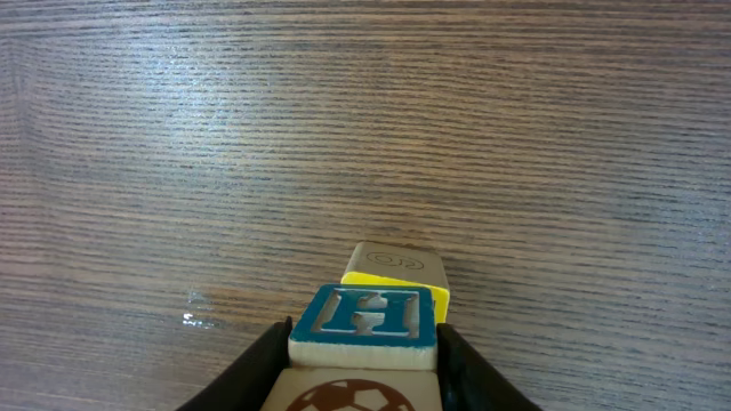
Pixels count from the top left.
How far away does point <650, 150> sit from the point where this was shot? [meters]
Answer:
0.116 m.
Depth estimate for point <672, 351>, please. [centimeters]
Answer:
I'd say 12.6 cm.
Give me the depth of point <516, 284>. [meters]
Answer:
About 0.128 m from the camera.
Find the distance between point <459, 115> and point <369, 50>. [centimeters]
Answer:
3.6 cm or so.
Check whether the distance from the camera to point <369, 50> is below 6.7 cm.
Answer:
no
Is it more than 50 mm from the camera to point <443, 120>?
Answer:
yes
